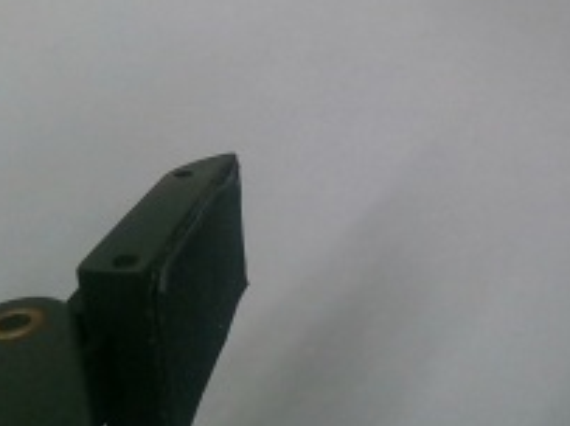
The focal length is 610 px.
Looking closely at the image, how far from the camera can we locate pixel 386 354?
0.491 ft

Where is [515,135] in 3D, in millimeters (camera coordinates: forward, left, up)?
(180, -71, 24)

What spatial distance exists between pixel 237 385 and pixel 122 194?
0.196ft

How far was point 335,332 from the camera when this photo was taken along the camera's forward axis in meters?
0.152

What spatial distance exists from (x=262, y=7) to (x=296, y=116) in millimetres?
46

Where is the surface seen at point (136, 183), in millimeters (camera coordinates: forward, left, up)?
(171, 39, 8)

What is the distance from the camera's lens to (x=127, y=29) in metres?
0.197

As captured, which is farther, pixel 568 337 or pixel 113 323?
pixel 568 337

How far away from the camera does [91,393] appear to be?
6.7 centimetres

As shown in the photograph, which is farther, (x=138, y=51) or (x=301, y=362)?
(x=138, y=51)

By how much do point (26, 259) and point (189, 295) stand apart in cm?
9.3

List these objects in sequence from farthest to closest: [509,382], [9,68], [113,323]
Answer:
[9,68] → [509,382] → [113,323]

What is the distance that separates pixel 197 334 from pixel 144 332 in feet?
0.040

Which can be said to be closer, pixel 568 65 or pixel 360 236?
pixel 360 236

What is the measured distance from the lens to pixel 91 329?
0.246ft

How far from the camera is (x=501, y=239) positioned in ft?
0.539

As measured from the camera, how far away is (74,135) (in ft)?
0.584

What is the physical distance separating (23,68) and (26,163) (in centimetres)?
3.3

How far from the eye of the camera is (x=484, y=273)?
0.524 feet

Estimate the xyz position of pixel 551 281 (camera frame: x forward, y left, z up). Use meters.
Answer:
(0.158, -0.073, -0.019)

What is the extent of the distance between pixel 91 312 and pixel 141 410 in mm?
13

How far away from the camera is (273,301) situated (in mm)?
156

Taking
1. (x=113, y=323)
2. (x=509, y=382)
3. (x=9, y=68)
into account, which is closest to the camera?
(x=113, y=323)
